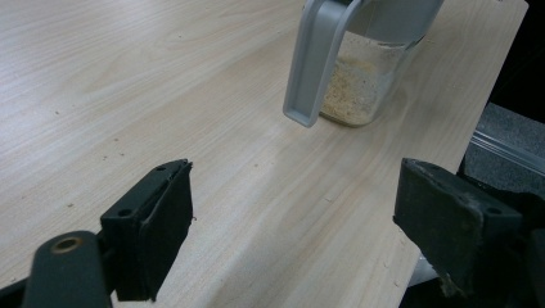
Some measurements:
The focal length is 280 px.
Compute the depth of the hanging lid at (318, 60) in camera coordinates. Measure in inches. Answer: 5.6 inches
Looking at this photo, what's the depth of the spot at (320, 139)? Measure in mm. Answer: 196 millimeters
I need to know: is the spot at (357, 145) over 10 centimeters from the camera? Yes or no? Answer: Yes
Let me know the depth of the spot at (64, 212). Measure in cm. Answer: 14.8 centimeters
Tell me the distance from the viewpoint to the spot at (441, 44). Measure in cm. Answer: 29.8 centimeters
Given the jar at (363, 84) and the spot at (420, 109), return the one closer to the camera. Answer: The jar at (363, 84)
